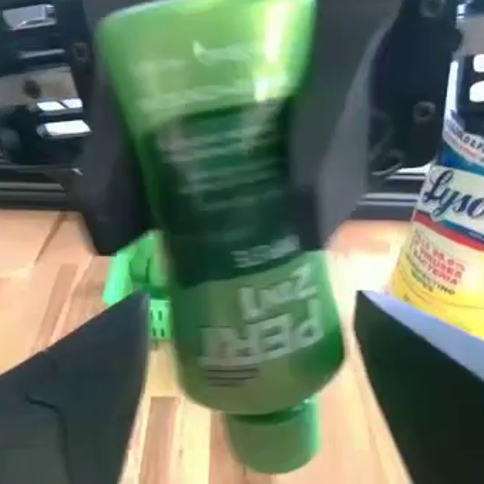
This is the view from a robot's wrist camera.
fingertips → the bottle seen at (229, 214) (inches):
1.2
